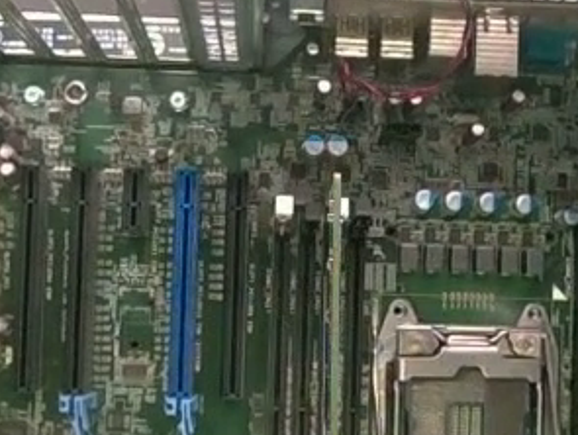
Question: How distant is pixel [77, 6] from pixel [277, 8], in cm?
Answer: That's roughly 8.0 centimetres.

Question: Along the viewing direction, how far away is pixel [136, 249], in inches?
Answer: I'd say 12.3 inches.

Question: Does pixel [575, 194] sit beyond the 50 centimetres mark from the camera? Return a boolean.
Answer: False

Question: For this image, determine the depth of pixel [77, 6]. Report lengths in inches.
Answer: Approximately 10.3 inches.

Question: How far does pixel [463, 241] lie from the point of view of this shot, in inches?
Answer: 12.5 inches or so.

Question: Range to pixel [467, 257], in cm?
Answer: Close to 31.2 centimetres.

